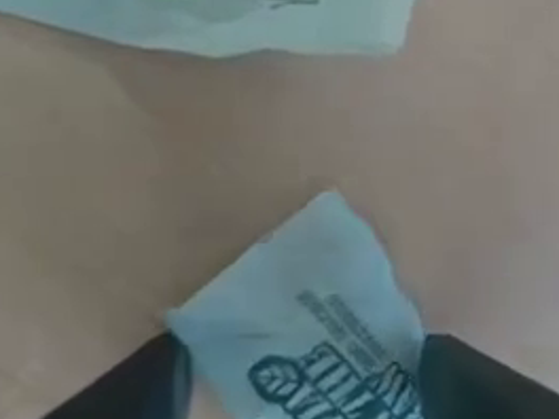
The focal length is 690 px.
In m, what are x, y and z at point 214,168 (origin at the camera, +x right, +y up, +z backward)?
(-0.008, 0.005, -0.088)

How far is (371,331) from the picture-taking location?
9.9 cm

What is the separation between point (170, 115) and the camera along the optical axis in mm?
85

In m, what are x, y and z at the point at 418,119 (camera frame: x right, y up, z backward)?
(0.018, 0.011, -0.090)

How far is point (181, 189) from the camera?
0.09m

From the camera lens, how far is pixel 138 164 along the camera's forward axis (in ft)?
0.28

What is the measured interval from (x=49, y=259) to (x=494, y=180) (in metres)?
0.06

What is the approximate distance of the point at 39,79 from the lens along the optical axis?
81 mm

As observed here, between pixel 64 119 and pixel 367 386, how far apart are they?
57 mm

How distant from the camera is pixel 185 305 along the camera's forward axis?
0.09 meters

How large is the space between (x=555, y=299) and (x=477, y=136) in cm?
2.8

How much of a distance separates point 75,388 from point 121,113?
0.04 metres

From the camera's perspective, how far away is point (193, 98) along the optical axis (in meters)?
0.09

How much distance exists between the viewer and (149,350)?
91mm

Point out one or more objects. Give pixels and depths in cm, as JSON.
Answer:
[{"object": "small flat pale-green-and-white packet", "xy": [327, 369], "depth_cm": 10.0}]
